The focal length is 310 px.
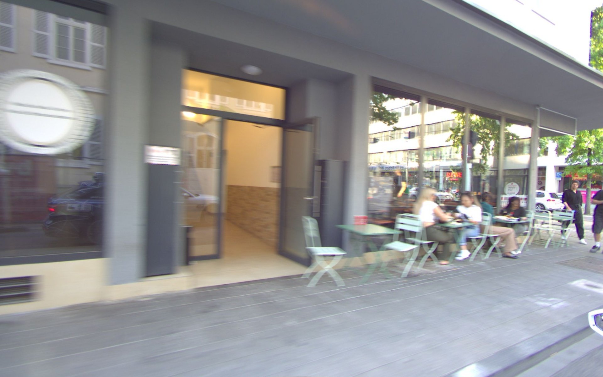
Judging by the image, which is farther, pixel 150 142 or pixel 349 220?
pixel 349 220

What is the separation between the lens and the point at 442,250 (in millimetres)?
5531

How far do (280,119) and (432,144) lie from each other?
3901cm

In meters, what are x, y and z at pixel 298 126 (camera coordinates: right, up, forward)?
(-0.10, 1.10, 5.55)

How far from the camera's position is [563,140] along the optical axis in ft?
75.2

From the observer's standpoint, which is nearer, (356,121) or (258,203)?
(356,121)

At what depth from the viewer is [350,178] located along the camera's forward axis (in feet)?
16.8

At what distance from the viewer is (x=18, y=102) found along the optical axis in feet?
9.96

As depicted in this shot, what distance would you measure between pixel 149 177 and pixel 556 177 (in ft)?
113

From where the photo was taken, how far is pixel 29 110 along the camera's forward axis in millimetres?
3073

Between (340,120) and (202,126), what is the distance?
642 centimetres

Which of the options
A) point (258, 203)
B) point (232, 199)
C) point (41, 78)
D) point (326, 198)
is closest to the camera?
point (41, 78)

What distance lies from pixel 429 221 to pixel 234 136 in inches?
219

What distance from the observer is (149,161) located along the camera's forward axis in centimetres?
373

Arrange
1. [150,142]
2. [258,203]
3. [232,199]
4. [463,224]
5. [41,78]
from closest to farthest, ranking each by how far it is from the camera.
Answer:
[41,78] → [150,142] → [463,224] → [258,203] → [232,199]

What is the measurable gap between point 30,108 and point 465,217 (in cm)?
662

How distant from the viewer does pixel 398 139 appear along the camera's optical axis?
45.2 metres

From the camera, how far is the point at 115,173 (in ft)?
11.3

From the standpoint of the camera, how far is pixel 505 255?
249 inches

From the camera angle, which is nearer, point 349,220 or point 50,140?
point 50,140

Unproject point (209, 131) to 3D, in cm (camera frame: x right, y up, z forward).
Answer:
(-313, 189, 1022)

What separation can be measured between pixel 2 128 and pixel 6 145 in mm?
160

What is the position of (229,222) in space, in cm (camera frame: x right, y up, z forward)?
(-211, -87, 877)
